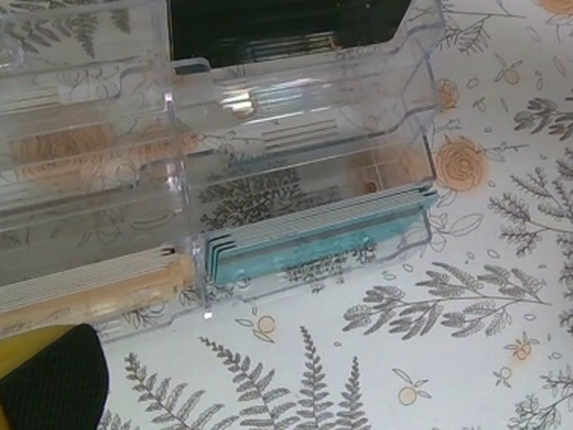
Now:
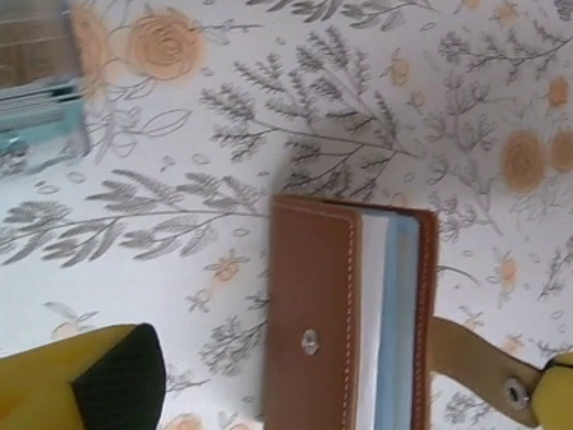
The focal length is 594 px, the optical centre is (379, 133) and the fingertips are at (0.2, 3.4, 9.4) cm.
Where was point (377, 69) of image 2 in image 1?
out of view
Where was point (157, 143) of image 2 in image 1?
[461, 241]
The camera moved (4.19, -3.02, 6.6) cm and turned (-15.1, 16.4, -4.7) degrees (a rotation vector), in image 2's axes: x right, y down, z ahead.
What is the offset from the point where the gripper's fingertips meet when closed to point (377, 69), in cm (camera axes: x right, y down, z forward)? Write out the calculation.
In image 1: out of view, so can't triangulate
Estimated depth ≈ 30.1 cm
Right of the camera = (x - centre x) × depth / focal length = (377 - 379) × 30.1 / 594 = -0.1 cm
Down from the camera = (y - centre y) × depth / focal length = (69 - 133) × 30.1 / 594 = -3.2 cm
Offset = (right, down, depth) - fingertips = (-0.1, -3.2, 30.1) - (0.2, 3.4, 9.4) = (-0.3, -6.6, 20.7) cm
Would closing now pinch that exact spot? no
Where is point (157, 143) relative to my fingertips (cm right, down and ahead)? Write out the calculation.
In image 1: (461, 241)
Lens distortion: small
Corrected for the turn = (461, 241) rotated by (15.1, -16.4, 4.7) degrees = (286, 82)
Parallax in x = 286 - 157 = 129 px
Pixels from centre = 286 - 379 = -93 px
Depth = (focal length × move right - pixels from centre × move ahead) / parallax = (594 × 4.19 - (-93) × 6.6) / 129 = (2488.86 - (-613.8)) / 129 = 3102.66 / 129 = 24.1 cm
Right of the camera = (x - centre x) × depth / focal length = (157 - 379) × 24.1 / 594 = -9.0 cm
Down from the camera = (y - centre y) × depth / focal length = (143 - 133) × 24.1 / 594 = 0.4 cm
Offset = (right, down, depth) - fingertips = (-9.0, 0.4, 24.1) - (0.2, 3.4, 9.4) = (-9.2, -3.0, 14.7) cm
Would closing now pinch that exact spot? no
